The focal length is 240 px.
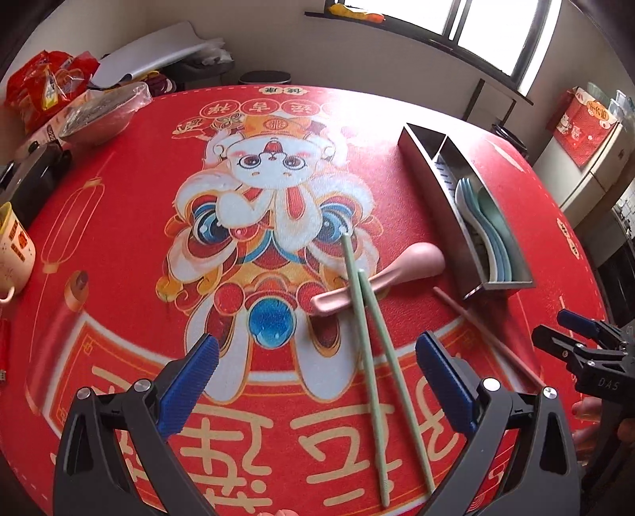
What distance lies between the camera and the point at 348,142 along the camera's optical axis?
0.32 metres

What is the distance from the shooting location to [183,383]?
0.243ft

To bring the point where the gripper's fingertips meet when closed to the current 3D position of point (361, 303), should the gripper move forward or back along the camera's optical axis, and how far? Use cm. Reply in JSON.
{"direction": "forward", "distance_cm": 4.6}

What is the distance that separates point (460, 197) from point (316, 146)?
198 millimetres

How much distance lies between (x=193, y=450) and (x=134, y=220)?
222 millimetres

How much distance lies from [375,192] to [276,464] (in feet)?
0.90

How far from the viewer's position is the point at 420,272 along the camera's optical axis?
0.20 meters

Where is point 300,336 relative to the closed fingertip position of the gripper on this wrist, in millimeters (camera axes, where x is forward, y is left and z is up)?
(41, 11, -17)

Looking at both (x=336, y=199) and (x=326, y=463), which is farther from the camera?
(x=336, y=199)

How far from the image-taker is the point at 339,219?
0.23 m

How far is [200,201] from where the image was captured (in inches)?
8.87

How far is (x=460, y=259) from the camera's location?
0.679ft

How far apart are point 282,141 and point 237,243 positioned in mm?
175

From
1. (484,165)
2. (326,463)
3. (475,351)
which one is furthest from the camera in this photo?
(484,165)

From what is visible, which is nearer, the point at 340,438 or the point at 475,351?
the point at 340,438

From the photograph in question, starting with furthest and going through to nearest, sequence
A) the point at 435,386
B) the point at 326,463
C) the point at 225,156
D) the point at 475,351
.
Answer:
the point at 225,156 → the point at 475,351 → the point at 326,463 → the point at 435,386

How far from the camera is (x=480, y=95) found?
95.3cm

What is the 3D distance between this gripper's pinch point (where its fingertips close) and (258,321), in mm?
59

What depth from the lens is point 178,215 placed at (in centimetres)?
21.3

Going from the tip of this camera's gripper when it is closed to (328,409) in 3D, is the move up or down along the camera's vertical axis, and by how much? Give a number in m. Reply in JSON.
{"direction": "down", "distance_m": 0.065}

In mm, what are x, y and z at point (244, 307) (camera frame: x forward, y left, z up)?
(177, 53, -32)

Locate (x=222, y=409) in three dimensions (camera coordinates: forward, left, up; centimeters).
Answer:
(13.6, 6.3, -9.8)

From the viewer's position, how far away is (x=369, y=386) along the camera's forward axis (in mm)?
154

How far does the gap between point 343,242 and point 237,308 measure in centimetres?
10.0

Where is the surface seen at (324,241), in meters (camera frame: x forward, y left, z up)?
(0.218, -0.008, 0.020)

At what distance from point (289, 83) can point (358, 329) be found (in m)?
1.06

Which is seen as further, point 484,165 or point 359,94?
point 359,94
